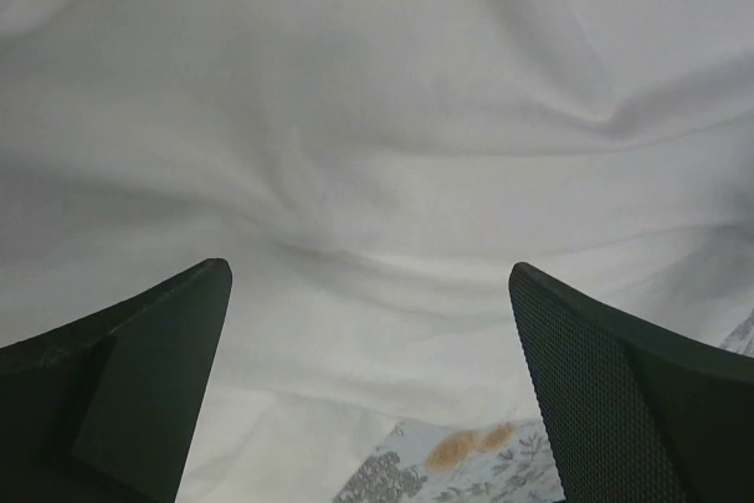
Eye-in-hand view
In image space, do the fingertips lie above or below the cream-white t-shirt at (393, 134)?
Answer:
below
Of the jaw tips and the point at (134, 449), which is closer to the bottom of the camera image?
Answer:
the point at (134, 449)
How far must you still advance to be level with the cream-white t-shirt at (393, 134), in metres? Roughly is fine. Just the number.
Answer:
0.06
